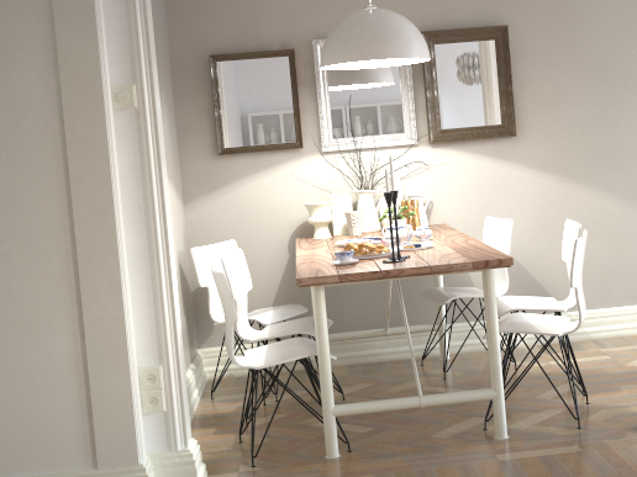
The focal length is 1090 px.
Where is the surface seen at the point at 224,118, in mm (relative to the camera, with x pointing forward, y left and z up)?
(6164, 525, 672)

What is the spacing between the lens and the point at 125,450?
4.01 m

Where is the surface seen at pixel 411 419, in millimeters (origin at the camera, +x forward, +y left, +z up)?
(4901, -417, -807)

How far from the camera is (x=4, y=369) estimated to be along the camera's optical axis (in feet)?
13.1

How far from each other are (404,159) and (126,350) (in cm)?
266

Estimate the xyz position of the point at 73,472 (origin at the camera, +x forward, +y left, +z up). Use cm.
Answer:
(401, 86, -83)

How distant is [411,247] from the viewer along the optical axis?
4927mm

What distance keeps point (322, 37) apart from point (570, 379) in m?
2.45

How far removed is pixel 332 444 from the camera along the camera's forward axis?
4432 millimetres

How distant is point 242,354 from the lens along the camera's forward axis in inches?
234

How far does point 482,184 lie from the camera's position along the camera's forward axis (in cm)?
623

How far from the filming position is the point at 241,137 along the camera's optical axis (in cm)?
617

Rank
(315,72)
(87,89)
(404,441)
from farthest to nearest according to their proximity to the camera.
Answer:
(315,72)
(404,441)
(87,89)

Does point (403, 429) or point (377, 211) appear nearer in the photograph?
point (403, 429)

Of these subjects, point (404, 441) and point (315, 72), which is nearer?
point (404, 441)

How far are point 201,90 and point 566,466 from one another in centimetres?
314

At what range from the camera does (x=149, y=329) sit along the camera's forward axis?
13.5 ft

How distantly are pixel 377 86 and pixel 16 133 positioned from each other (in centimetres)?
269

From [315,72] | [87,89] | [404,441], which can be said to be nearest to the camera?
[87,89]

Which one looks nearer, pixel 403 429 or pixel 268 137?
pixel 403 429

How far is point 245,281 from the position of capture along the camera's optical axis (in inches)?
211

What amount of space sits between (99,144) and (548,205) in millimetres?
3140

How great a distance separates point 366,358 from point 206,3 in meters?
2.19
